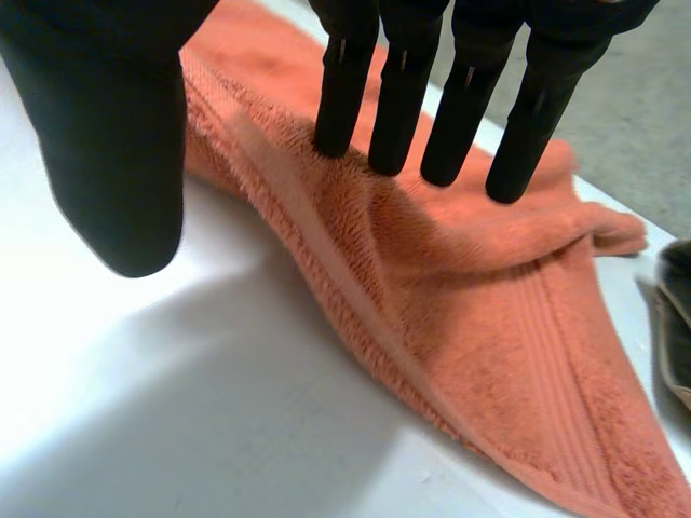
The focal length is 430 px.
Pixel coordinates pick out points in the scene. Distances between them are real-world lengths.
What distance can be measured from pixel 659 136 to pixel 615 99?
2.64 inches

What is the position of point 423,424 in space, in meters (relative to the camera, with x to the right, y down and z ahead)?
(0.034, 0.069, 0.174)

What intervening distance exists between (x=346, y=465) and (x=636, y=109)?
56.5 centimetres

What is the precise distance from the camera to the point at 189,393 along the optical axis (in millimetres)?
154

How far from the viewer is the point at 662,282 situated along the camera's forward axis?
0.296 m

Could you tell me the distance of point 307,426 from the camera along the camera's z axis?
15.9 cm

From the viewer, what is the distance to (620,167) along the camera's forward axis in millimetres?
540

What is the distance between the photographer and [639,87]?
0.503 m

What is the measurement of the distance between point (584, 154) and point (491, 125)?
126 mm

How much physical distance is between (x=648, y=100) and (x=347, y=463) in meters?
0.567

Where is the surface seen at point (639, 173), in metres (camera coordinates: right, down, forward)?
(0.376, -0.104, 0.531)

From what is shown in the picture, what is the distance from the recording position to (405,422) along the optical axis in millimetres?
173

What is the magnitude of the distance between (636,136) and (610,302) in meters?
0.340

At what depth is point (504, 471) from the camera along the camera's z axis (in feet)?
0.572

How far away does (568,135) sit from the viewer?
56.0 cm

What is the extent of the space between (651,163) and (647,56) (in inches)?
4.92

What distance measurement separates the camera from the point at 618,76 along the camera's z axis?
0.511 metres

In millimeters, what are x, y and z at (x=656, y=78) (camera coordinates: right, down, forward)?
(368, -207, 492)
